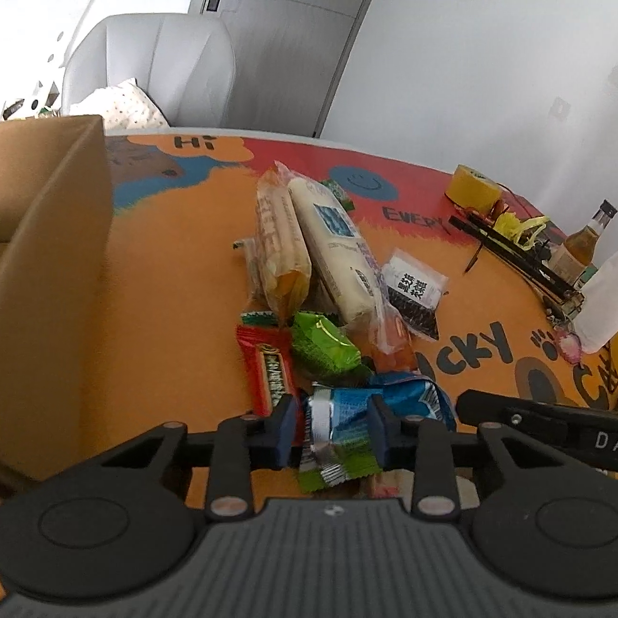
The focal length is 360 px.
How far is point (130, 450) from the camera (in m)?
0.08
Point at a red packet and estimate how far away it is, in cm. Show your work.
Location: (264, 346)
Endpoints: (251, 388), (293, 381)
Span in pixels = sqrt((293 - 251)**2 + (388 - 381)**2) = 43 px
Actual span ~ 2.2 cm
Distance = focal length * actual span / span in pixels = 360 * 2.2 / 43 = 18.4 cm
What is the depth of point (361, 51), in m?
1.45
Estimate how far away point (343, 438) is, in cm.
15.6
